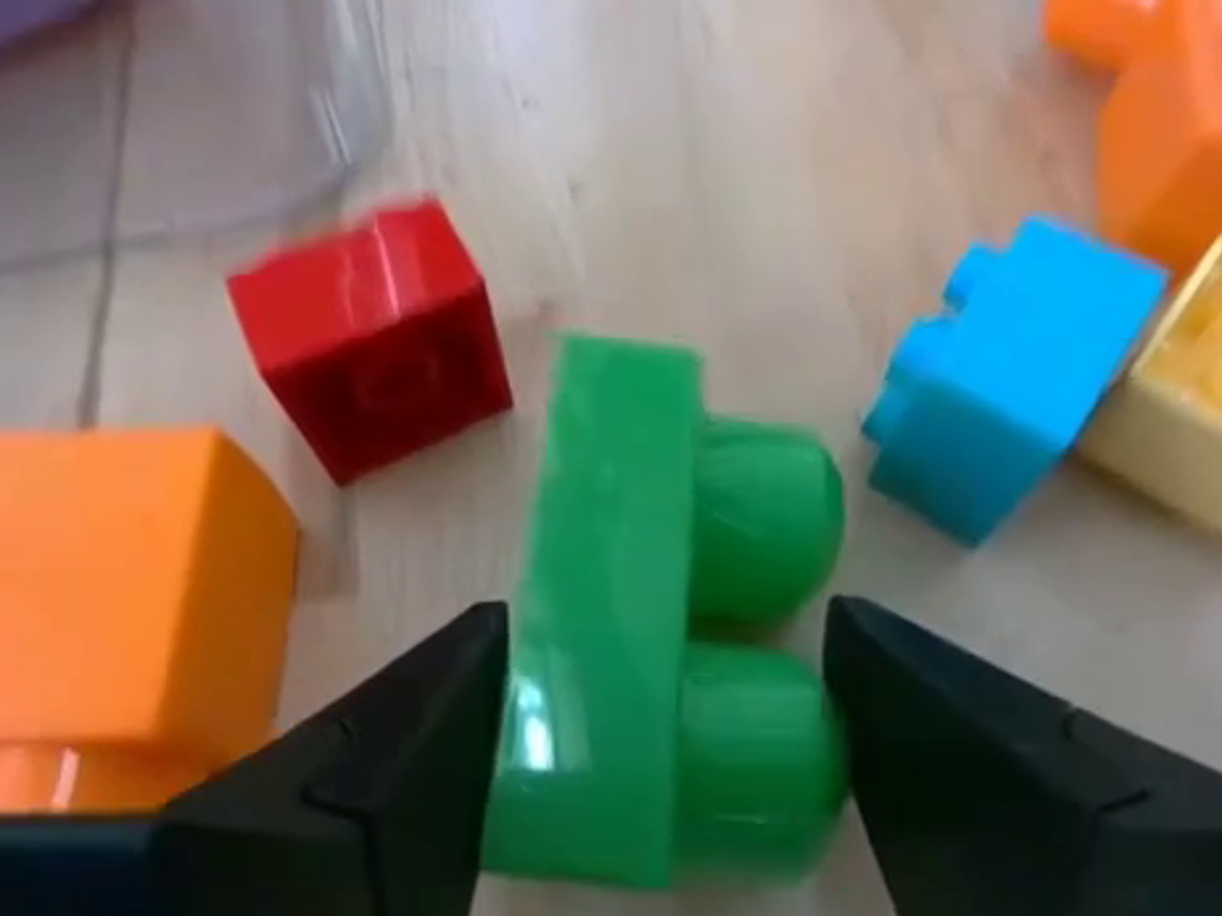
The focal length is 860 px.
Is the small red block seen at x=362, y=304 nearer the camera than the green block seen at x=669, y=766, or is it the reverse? The green block.
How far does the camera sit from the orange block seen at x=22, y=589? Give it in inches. About 4 inches.
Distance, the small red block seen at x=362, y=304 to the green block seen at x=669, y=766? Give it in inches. About 3 inches.
